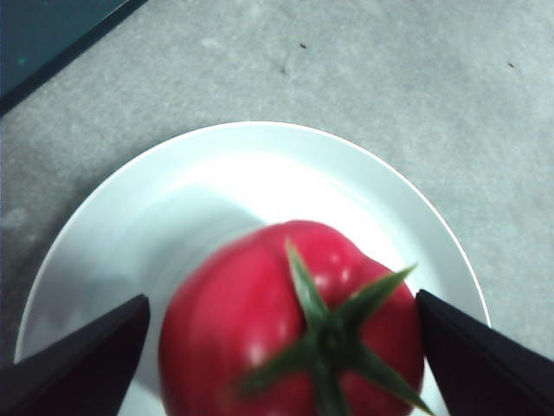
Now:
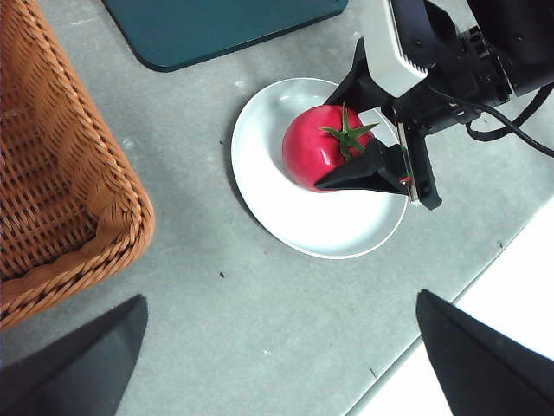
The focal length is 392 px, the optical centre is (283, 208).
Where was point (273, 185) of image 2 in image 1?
out of view
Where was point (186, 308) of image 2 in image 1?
out of view
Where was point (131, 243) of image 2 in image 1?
out of view
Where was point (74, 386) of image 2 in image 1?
on the gripper
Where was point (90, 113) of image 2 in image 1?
out of view
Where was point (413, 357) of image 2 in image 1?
out of view
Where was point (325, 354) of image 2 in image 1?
out of view
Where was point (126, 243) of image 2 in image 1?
out of view
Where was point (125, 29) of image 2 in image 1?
out of view
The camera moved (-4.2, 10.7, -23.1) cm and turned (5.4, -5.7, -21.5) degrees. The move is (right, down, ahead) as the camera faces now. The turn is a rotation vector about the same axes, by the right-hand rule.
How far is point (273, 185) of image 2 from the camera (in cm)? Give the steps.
In image 1: out of view, so can't triangulate
Depth ≈ 36.7 cm
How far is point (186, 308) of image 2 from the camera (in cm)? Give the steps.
In image 1: out of view, so can't triangulate
Depth ≈ 31.2 cm
